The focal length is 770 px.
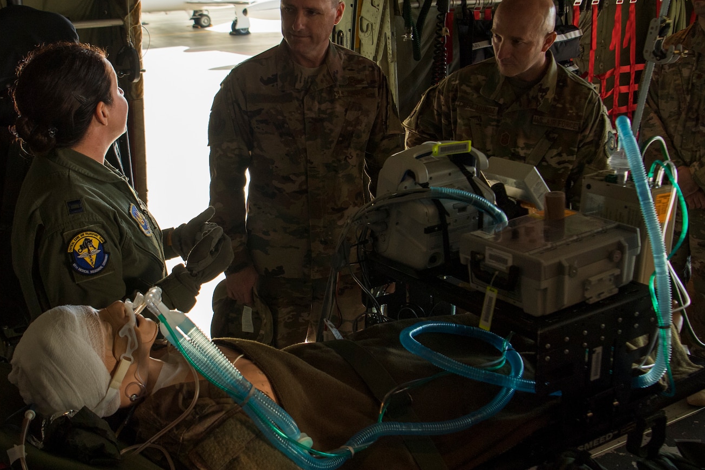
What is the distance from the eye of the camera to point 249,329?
3157 mm

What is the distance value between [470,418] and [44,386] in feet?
3.35

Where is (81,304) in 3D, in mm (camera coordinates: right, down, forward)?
(-781, 199, 2317)

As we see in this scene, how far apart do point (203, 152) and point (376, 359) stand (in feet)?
18.7

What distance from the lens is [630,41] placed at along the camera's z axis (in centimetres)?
592

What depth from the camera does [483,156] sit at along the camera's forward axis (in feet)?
7.68

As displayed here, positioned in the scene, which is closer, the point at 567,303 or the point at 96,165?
the point at 567,303

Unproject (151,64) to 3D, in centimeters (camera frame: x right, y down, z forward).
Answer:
(-279, -239, 1103)

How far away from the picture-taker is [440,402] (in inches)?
82.7

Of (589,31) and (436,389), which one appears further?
(589,31)

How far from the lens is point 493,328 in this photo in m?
2.16

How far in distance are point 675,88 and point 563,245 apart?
2502mm

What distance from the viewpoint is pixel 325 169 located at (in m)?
3.27

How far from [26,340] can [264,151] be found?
5.03 feet

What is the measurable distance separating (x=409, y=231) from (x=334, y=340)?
40cm

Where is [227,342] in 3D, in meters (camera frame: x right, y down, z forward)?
(-0.35, 0.30, 2.21)

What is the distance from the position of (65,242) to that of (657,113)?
3152 mm

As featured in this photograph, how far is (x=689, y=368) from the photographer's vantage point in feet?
10.1

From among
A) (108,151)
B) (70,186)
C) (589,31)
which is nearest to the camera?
(70,186)

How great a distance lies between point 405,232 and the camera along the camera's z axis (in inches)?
87.0

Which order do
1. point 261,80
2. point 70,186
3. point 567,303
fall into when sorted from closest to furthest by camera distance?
point 567,303 < point 70,186 < point 261,80

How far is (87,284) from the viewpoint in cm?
228
